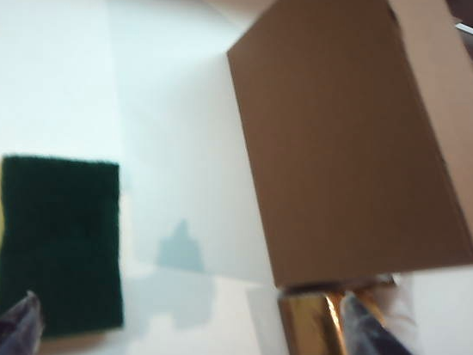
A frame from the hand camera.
In the direction the gripper is pointing, how far off is the sponge?
11.4 centimetres

Relative to the gripper, how far over to the left or right is the sponge?
Left 9.2 centimetres

